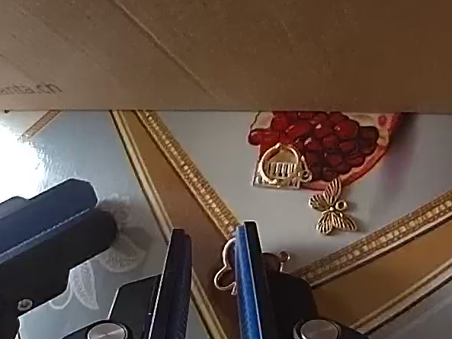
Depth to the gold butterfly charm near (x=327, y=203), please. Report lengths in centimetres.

12.6

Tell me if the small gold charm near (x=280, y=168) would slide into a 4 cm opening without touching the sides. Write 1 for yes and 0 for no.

1

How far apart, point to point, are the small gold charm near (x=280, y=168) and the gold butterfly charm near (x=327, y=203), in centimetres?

1.8

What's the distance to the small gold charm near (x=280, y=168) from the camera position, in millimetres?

138

